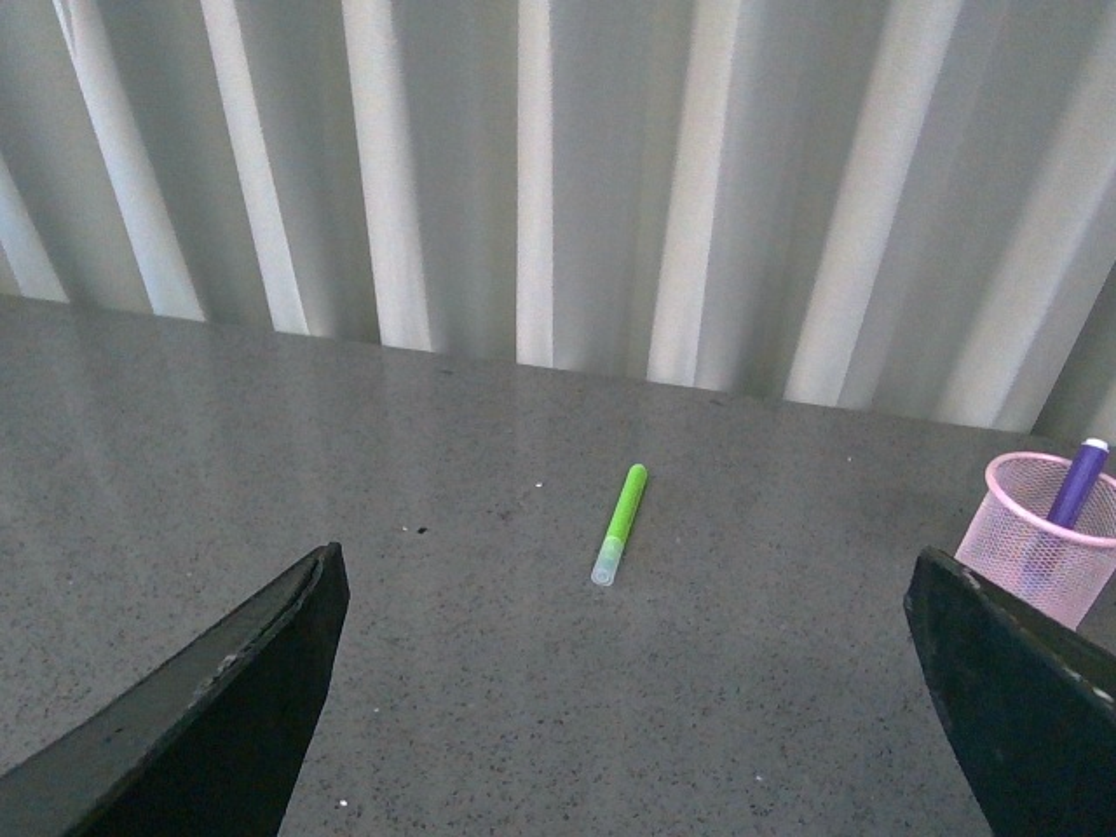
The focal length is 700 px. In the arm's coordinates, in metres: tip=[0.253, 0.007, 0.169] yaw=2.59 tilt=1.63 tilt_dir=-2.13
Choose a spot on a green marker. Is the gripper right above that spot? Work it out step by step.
Green marker: at (611, 553)
Where the gripper would land: below the image
Gap right in the image ≈ 0.037 m
Gap up in the image ≈ 0.319 m
Image right, in the arm's axes = (cos(yaw), sin(yaw)) = (cos(2.59), sin(2.59)) = (-0.852, 0.524)
Image up, in the arm's axes = (-sin(yaw), cos(yaw)) = (-0.524, -0.852)
Move = gap right * image right + gap up * image up = 0.037 * (-0.852, 0.524) + 0.319 * (-0.524, -0.852) = (-0.199, -0.252) m
New position = tip + move = (0.253, 0.007) + (-0.199, -0.252) = (0.054, -0.245) m
Distance to move = sqrt((-0.199)^2 + (-0.252)^2) = 0.321 m
Lined up (within 0.02 m)? 0.321 >= 0.02, so no
